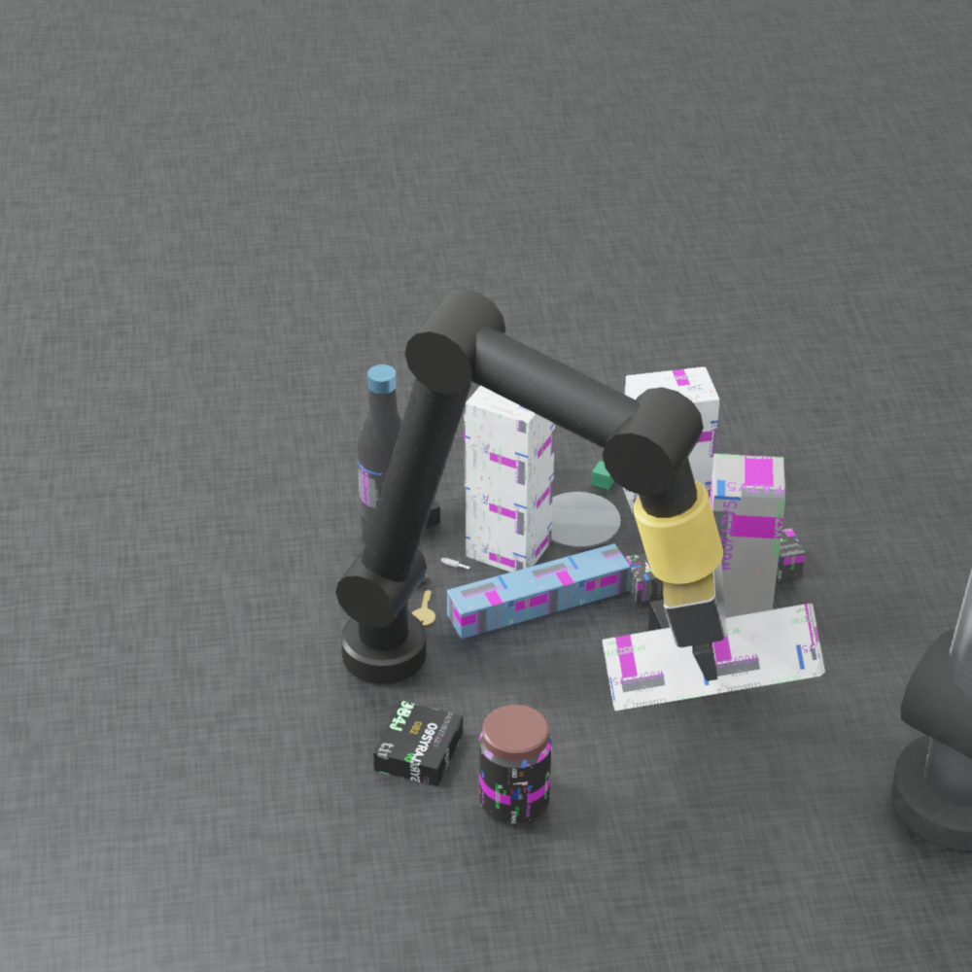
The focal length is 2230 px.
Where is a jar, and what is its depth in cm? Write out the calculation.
Pixel: (514, 764)
Edge pixels: (515, 705), (515, 822)
Size in the image = 822 - 705 = 117 px
Actual size ~ 11.8 cm
Distance from the camera = focal length * actual size / size in the image = 2230 * 11.8 / 117 = 224.9 cm
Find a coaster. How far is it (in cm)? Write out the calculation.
Pixel: (583, 520)
Edge pixels: (552, 520), (619, 520)
Size in the image = 619 - 552 = 67 px
Actual size ~ 7.7 cm
Distance from the camera = focal length * actual size / size in the image = 2230 * 7.7 / 67 = 256.3 cm
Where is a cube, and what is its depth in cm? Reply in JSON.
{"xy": [602, 476], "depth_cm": 259.8}
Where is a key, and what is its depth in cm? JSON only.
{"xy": [425, 612], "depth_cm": 244.0}
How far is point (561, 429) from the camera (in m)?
2.695
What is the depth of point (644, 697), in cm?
215.6
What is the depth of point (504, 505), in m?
2.439
